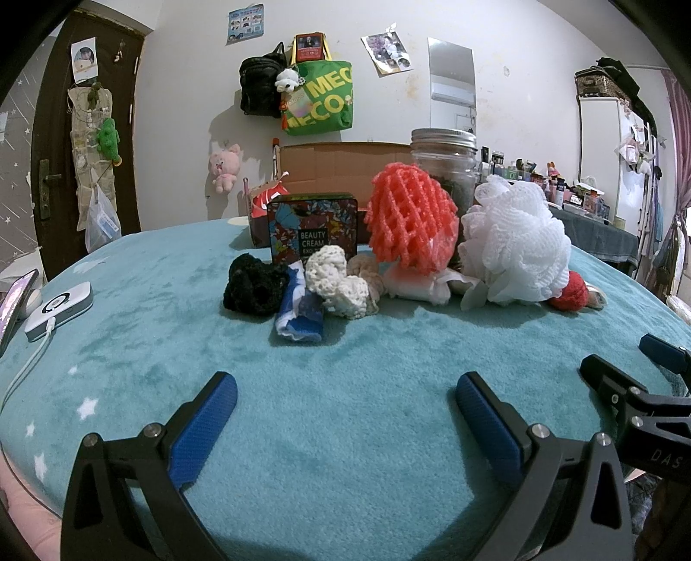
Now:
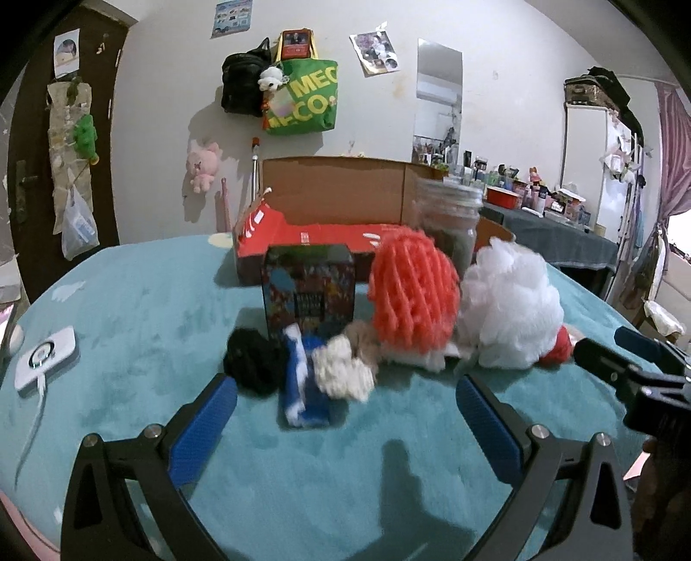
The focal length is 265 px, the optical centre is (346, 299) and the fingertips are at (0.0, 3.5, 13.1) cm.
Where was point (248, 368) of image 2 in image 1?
[245, 287]
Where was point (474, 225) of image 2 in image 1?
[472, 168]
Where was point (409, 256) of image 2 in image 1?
[402, 180]
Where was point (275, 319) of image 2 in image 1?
[280, 258]
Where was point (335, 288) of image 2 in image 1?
[338, 225]
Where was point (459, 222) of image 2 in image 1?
[456, 162]
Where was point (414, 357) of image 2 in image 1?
[417, 287]
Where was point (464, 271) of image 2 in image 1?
[465, 211]
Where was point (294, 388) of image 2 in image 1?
[289, 303]
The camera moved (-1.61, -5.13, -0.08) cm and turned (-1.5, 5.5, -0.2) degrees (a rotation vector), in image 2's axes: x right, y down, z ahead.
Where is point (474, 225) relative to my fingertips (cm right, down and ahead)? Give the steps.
In image 1: (472, 168)
Lens distortion: too large to triangulate
Depth ~ 17.8 cm
Right of the camera ~ 9.7 cm
Down from the camera ~ -5.6 cm
From the fingertips = (right, down, depth) - fingertips = (9.7, -5.6, 17.8) - (0.0, 3.5, 13.1) = (9.7, -9.1, 4.7) cm
Between the fingers? no
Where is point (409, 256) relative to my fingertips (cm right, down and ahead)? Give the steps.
In image 1: (402, 180)
Lens distortion: too large to triangulate
Depth ~ 15.0 cm
Right of the camera = (x - centre x) * depth / focal length = (409 - 346) * 15.0 / 265 = 3.6 cm
Down from the camera = (y - centre y) * depth / focal length = (256 - 299) * 15.0 / 265 = -2.4 cm
From the fingertips = (right, down, depth) - fingertips = (3.6, -2.4, 15.0) - (0.0, 3.5, 13.1) = (3.6, -5.9, 1.9) cm
Between the fingers? no
